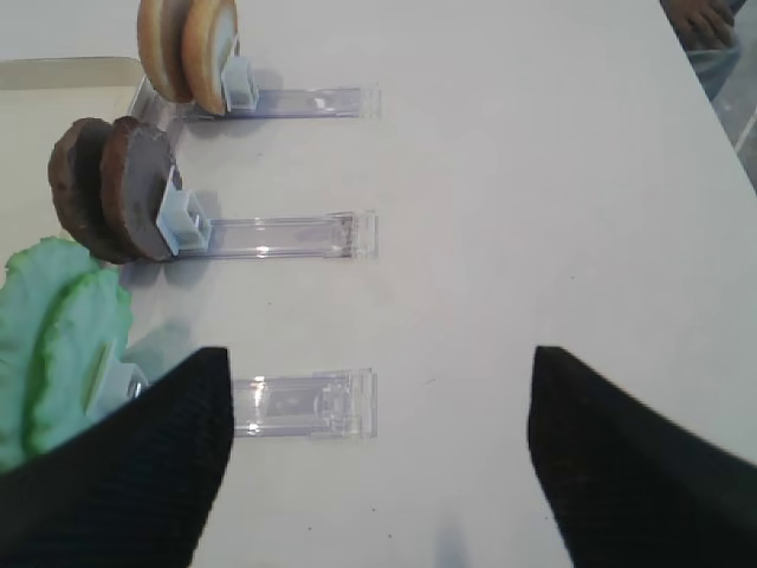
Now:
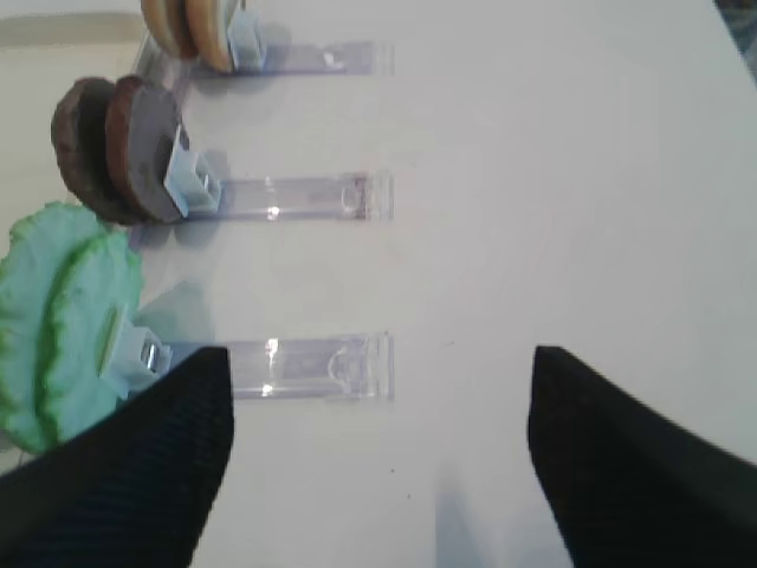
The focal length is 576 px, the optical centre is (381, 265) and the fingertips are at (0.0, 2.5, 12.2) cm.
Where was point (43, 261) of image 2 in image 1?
[36, 294]
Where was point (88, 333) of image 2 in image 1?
[76, 367]
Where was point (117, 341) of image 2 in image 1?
[104, 378]
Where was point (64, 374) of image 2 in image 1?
[52, 407]
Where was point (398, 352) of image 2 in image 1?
[381, 389]
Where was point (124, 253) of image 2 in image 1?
[115, 289]
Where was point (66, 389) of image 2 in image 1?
[53, 422]
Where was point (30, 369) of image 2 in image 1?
[19, 401]
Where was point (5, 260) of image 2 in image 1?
[1, 291]
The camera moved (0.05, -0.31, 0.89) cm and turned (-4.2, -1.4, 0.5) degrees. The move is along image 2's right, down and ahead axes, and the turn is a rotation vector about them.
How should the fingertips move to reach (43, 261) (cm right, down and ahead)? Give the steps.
In image 1: (36, 294)
Lens distortion: small, but the parallax is too slight for a reliable depth
Depth by eye ≈ 24.1 cm
Right of the camera = (x - centre x) × depth / focal length = (43 - 381) × 24.1 / 576 = -14.1 cm
Down from the camera = (y - centre y) × depth / focal length = (261 - 265) × 24.1 / 576 = -0.2 cm
From the fingertips = (right, down, depth) - fingertips = (-14.1, -0.2, 24.1) - (0.0, 2.5, 12.2) = (-14.1, -2.7, 11.9) cm
Between the fingers? no
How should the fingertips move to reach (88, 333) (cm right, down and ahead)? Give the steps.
In image 1: (76, 367)
Lens distortion: small
Corrected for the turn = (76, 367) rotated by (4.2, 1.4, -0.5) degrees = (97, 325)
Disparity in x = 97 - 88 = 9 px, too small to triangulate
Depth by eye ≈ 27.2 cm
Right of the camera ≈ -13.7 cm
Down from the camera ≈ 3.1 cm
From the fingertips = (right, down, depth) - fingertips = (-13.7, 3.1, 27.2) - (0.0, 2.5, 12.2) = (-13.7, 0.6, 15.0) cm
Between the fingers? no
